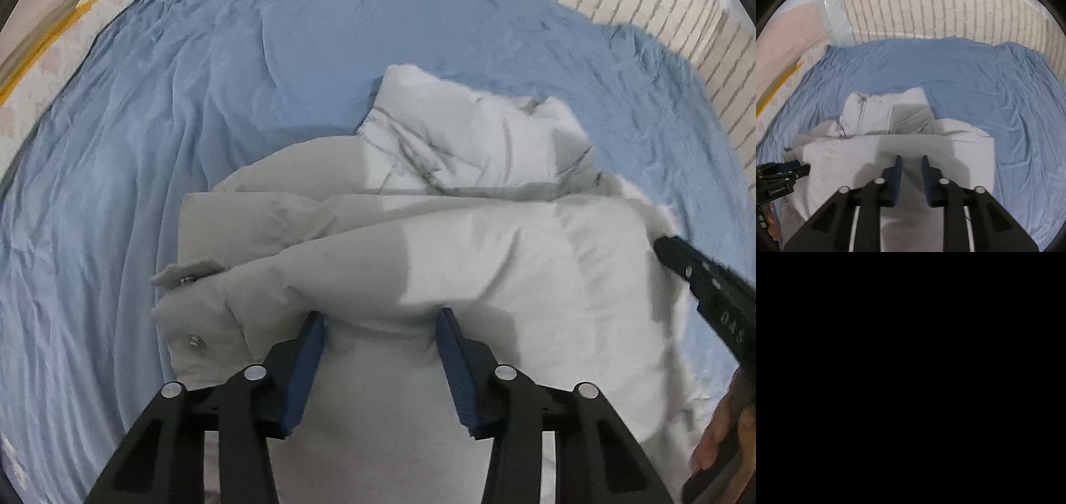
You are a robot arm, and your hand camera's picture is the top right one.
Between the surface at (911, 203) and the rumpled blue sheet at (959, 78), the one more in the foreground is the surface at (911, 203).
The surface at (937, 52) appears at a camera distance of 49 cm.
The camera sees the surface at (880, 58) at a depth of 52 cm.
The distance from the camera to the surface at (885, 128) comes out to 22 cm.
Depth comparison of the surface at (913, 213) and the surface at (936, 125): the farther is the surface at (936, 125).
